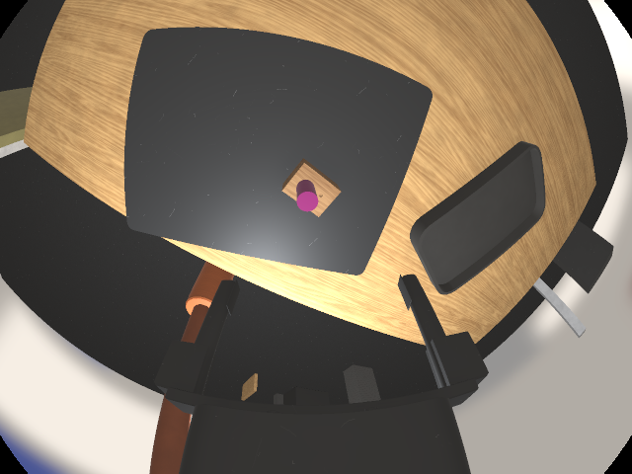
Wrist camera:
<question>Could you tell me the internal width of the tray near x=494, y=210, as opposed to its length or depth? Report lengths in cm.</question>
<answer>21 cm</answer>
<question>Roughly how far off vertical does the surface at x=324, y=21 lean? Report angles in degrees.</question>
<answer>90 deg</answer>
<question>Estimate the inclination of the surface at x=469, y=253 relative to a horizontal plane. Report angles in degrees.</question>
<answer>0 deg</answer>
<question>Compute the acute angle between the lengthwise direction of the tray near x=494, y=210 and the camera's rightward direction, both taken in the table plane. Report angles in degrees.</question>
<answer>36 deg</answer>
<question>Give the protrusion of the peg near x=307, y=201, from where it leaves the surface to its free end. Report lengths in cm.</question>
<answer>6 cm</answer>
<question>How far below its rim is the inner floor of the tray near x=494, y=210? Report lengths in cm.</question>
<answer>3 cm</answer>
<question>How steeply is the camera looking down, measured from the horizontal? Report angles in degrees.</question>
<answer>61 deg</answer>
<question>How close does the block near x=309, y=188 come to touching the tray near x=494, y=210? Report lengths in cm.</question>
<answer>18 cm</answer>
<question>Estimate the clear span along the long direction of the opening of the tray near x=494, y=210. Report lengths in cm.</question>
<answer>38 cm</answer>
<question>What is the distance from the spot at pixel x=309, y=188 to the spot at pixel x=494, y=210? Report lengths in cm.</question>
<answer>43 cm</answer>
